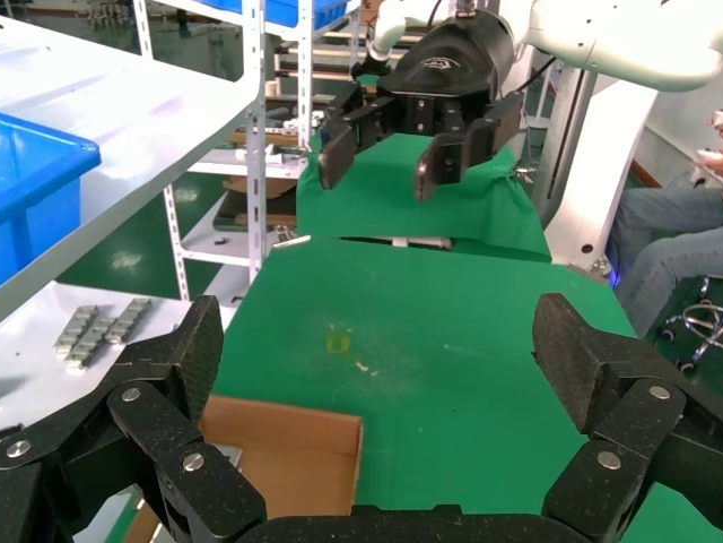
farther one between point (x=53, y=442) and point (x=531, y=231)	point (x=531, y=231)
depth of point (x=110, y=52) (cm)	69.8
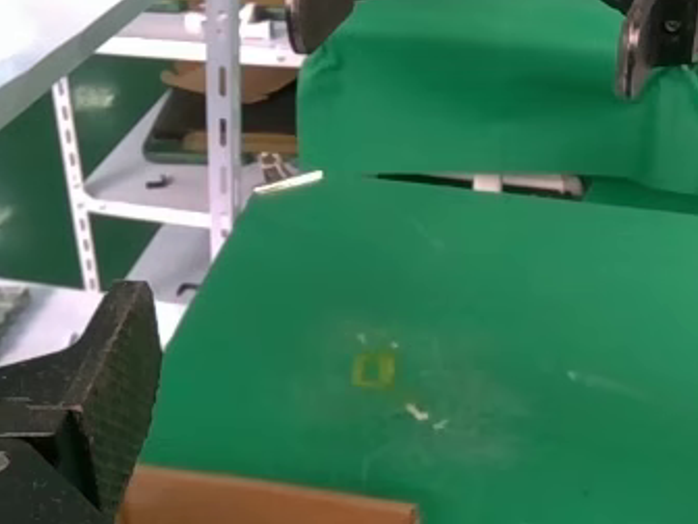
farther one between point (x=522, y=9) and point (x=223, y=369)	point (x=522, y=9)
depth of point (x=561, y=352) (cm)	72.1
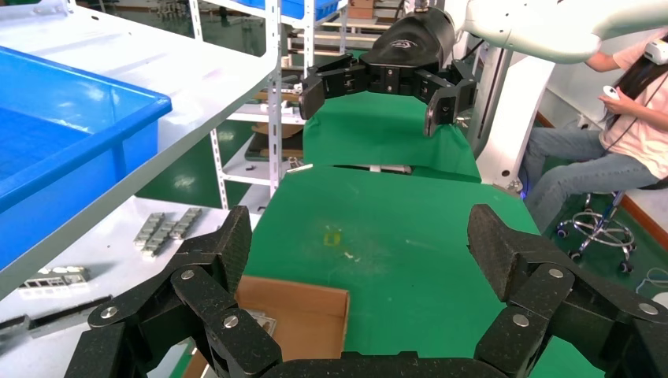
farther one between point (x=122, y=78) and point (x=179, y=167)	point (x=179, y=167)
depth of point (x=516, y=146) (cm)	187.8
